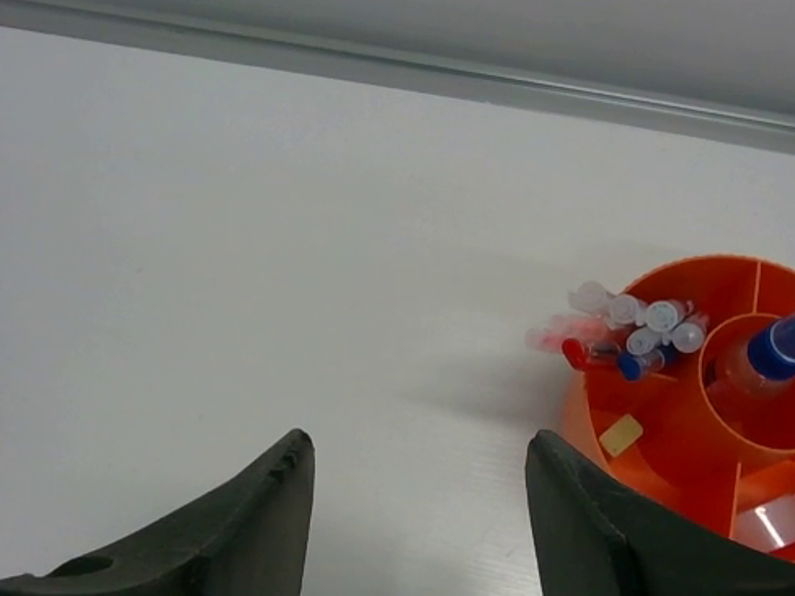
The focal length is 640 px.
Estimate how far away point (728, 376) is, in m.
0.283
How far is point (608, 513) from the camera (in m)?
0.093
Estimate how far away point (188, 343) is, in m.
0.404
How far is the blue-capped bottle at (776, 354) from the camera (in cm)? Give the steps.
Actual size ~ 2.2 cm
Endpoints: (762, 332), (793, 378)
Apparent size = sqrt((793 - 762)**2 + (378 - 332)**2) = 55 px
Depth = focal length * actual size / apparent size = 640 * 2.2 / 55 = 25.6 cm
